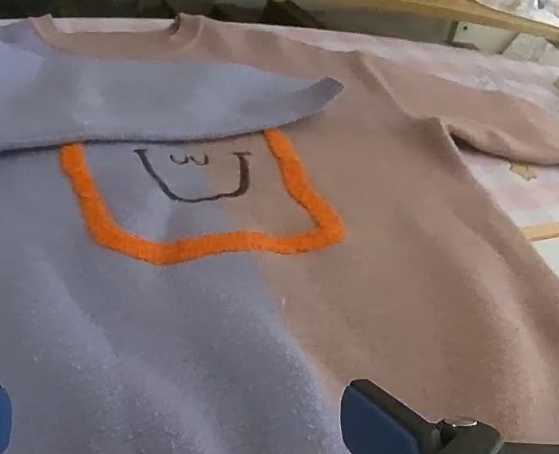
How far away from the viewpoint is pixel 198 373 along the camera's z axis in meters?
0.217

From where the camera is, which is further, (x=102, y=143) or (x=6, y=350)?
(x=102, y=143)

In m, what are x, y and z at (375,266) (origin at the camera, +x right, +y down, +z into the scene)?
(0.048, 0.019, 0.298)

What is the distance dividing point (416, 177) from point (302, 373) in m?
0.188

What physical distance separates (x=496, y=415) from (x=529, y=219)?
0.636 ft

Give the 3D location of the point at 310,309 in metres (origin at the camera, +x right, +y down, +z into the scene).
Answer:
(0.014, 0.036, 0.262)

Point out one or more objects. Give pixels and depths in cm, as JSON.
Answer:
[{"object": "sweater", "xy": [160, 302], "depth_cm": 24.1}]

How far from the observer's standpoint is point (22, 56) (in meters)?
0.368

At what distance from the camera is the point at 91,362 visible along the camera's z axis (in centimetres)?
20.7

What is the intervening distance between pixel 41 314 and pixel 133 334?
3.7 centimetres

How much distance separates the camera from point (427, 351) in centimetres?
25.8

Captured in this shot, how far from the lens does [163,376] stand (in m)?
0.212

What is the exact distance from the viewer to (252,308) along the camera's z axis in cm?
25.1

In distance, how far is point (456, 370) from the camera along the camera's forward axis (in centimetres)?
25.3

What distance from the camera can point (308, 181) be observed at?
13.51 inches

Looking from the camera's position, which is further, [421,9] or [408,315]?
[421,9]

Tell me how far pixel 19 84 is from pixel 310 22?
50.8cm

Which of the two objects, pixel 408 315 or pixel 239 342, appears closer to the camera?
pixel 239 342
